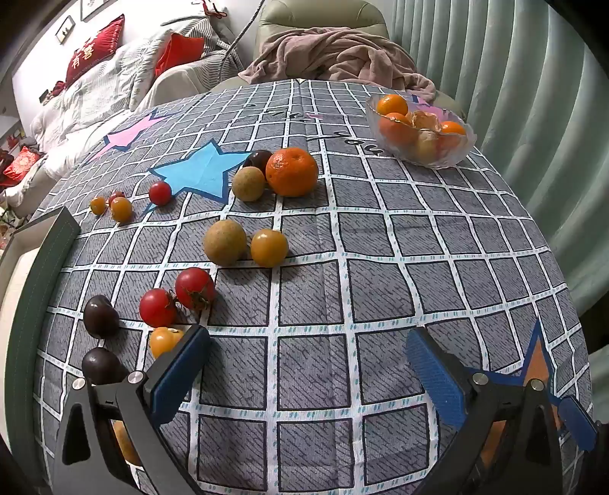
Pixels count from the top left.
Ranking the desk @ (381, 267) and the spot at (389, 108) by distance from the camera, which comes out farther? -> The spot at (389, 108)
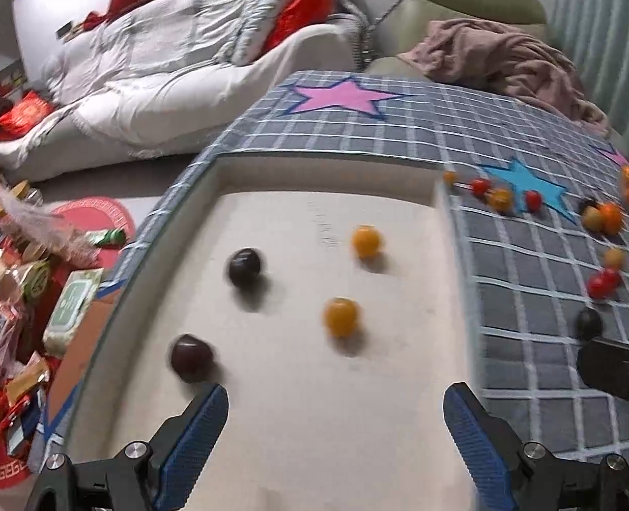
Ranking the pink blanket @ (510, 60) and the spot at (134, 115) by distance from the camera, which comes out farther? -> The spot at (134, 115)
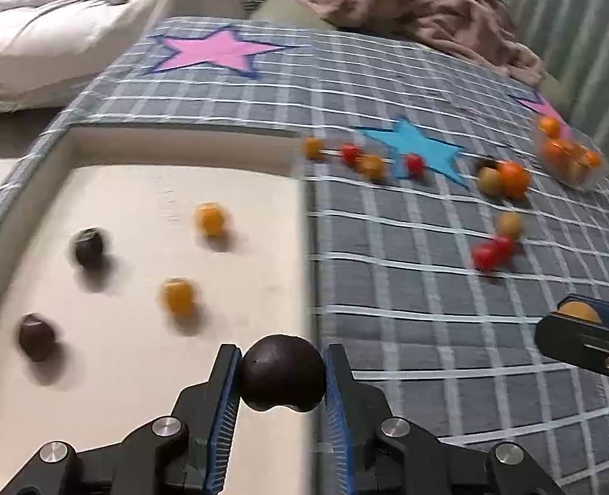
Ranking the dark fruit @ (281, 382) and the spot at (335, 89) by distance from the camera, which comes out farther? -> The spot at (335, 89)
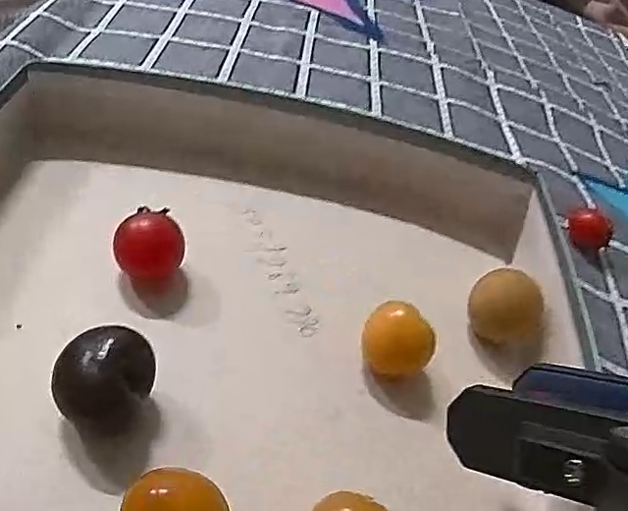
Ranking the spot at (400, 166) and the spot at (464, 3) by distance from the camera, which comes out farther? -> The spot at (464, 3)
